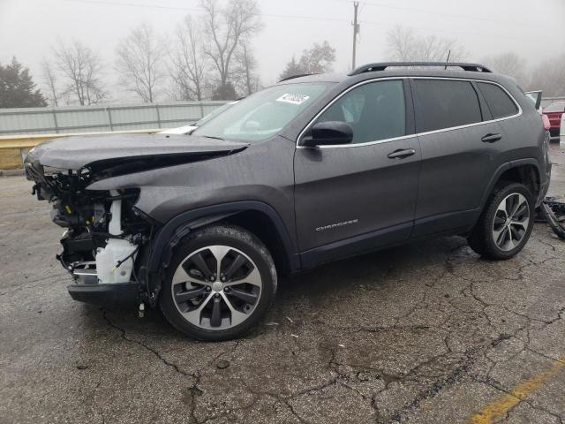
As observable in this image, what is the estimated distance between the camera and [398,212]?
3324 mm

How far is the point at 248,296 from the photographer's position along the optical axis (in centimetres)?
277

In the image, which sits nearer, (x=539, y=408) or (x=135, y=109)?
(x=539, y=408)

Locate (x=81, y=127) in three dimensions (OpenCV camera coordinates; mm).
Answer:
(-12172, -5109, 25344)

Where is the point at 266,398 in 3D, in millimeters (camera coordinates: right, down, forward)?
(-88, 1004, 2248)

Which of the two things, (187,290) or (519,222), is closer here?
(187,290)

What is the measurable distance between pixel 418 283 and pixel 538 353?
119 cm

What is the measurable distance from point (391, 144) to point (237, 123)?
1278mm

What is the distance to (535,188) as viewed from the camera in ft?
13.8

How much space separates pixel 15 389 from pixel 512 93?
15.2 ft

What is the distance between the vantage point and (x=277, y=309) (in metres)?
3.26

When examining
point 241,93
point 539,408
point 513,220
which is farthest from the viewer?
point 241,93

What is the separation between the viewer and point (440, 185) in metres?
3.49

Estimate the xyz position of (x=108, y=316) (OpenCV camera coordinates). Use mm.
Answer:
(-1310, 786, 3143)

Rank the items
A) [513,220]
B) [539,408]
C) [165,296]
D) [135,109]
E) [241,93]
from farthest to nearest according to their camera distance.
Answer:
[241,93], [135,109], [513,220], [165,296], [539,408]

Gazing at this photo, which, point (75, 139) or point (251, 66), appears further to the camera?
point (251, 66)

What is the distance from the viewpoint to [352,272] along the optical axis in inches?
155

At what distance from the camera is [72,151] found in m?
2.55

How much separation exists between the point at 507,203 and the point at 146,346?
3403mm

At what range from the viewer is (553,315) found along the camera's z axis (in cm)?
305

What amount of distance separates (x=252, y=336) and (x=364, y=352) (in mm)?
754

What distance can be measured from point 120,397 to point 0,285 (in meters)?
2.31

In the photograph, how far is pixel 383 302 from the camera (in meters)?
3.33
